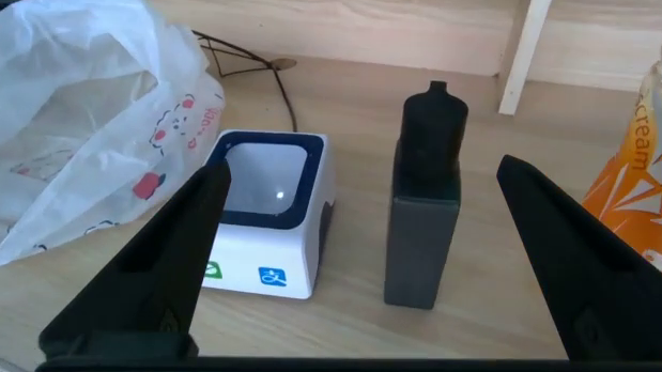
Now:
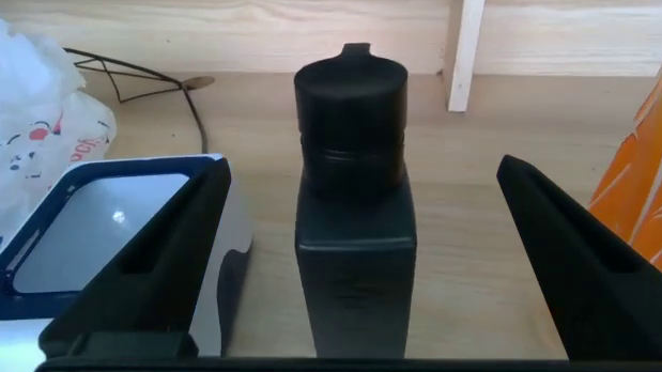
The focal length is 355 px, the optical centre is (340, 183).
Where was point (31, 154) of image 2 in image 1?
[185, 118]
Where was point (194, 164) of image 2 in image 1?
[305, 140]
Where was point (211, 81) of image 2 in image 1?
[293, 64]
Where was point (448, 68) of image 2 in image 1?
[504, 74]
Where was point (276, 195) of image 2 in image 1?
[351, 167]
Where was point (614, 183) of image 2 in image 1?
[598, 187]
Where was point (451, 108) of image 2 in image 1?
[501, 111]
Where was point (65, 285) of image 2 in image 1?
[235, 209]
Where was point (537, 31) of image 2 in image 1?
[591, 47]
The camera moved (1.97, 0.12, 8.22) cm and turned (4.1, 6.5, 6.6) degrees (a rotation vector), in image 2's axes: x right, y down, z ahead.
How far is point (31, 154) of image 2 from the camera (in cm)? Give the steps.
Same point in image 1: (185, 118)
Lens distortion: small
Corrected for the turn = (185, 118) rotated by (-4.1, -6.5, -6.6) degrees = (131, 162)
Shift in x = 131 - 31 = 100 px
Pixels from centre = 131 - 340 = -209 px
Depth = (focal length * move right - pixels from centre * move ahead) / shift = (355 * 1.97 - (-209) * 8.22) / 100 = (699.35 - (-1717.98)) / 100 = 2417.33 / 100 = 24.2 cm
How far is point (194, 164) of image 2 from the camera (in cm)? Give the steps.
Same point in image 1: (305, 140)
Lens distortion: small
Corrected for the turn = (305, 140) rotated by (-4.1, -6.5, -6.6) degrees = (261, 172)
Shift in x = 261 - 194 = 67 px
Pixels from centre = 261 - 340 = -79 px
Depth = (focal length * move right - pixels from centre * move ahead) / shift = (355 * 1.97 - (-79) * 8.22) / 67 = (699.35 - (-649.38)) / 67 = 1348.73 / 67 = 20.1 cm
